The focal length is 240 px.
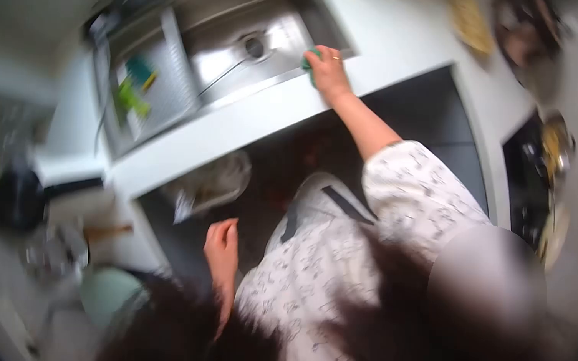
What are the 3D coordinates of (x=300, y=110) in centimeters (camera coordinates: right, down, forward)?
(2.6, -15.3, 50.5)

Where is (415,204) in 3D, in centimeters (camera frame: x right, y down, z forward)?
(13.1, 2.9, 22.2)

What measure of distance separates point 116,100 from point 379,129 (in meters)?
0.70

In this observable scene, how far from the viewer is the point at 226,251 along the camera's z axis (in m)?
0.44

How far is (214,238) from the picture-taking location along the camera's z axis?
0.45 meters

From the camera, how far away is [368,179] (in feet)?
1.06

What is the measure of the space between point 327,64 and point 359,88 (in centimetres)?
13.0

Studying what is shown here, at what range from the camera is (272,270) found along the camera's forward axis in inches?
14.89

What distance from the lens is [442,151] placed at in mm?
917

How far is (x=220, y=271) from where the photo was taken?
0.41 metres

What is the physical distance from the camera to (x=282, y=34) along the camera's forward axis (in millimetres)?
654

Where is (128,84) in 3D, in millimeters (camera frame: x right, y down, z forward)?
(-480, -264, 538)

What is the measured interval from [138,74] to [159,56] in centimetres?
8.5

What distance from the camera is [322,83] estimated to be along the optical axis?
0.45 m

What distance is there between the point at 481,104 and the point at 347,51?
1.573ft

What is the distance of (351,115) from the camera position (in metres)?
0.41

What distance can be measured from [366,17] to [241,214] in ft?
3.52
